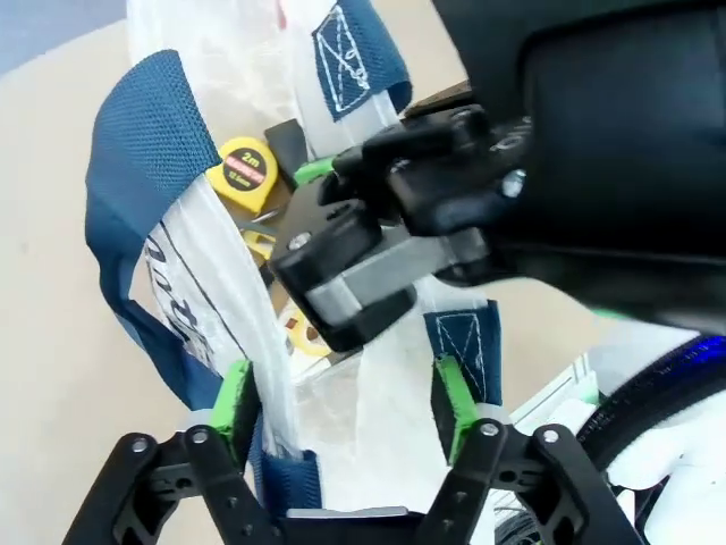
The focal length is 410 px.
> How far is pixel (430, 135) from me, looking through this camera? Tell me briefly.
It's 8.4 cm away.
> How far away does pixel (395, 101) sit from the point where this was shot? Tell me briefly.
Pixel (395, 101) sits about 11.9 cm away.
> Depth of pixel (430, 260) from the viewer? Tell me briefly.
About 7.8 cm from the camera.
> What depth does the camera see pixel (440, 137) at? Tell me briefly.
8.2 cm from the camera.
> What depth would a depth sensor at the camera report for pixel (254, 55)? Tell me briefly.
Estimated at 35.8 cm.
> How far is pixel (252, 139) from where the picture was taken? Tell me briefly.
Depth: 35.2 cm.
